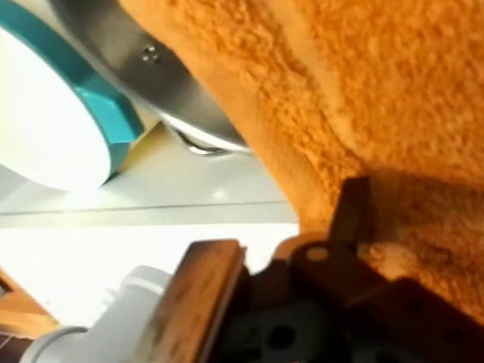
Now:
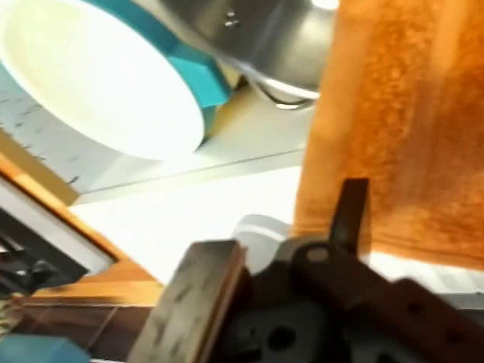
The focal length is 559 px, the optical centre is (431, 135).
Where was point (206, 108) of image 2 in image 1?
[113, 145]
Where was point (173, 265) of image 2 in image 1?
[69, 304]
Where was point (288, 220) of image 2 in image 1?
hidden
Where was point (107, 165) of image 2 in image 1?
[10, 190]
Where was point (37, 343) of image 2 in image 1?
out of view
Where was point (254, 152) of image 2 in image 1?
[159, 200]
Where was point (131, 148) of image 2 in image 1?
[36, 174]
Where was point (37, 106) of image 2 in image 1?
out of view
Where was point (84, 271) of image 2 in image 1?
out of view
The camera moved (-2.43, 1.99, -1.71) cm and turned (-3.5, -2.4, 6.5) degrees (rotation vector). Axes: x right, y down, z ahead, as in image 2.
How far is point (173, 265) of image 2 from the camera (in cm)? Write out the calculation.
In image 1: (69, 304)
Lens distortion: small
With the camera's turn undone = (69, 304) rotated by (3.5, 2.4, -6.5) degrees = (126, 300)
Disparity in x = 126 - 173 = -47 px
Pixels from centre = 126 - 431 = -305 px
Depth = (focal length · move right - pixels from centre · move ahead) / disparity = (559 · (-2.43) - (-305) · (-1.71)) / (-47) = (-1358.37 - 521.55) / (-47) = -1879.92 / (-47) = 40.0 cm
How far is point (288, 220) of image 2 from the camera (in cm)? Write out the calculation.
In image 1: hidden, so can't triangulate
Estimated depth ≈ 30.1 cm
